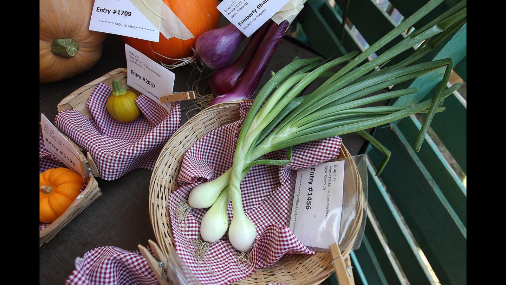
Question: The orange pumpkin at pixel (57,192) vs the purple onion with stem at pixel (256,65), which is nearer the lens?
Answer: Looks like the orange pumpkin.

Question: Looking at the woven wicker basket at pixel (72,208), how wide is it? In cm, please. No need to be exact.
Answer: My estimate is 17cm.

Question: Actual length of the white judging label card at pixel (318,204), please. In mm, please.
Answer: Approximately 135mm.

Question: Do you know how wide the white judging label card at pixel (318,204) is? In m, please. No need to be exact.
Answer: Something like 0.08m.

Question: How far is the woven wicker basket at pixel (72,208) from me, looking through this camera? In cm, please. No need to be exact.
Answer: Its depth is about 59cm.

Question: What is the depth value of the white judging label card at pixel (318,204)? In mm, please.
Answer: The depth is 610mm.

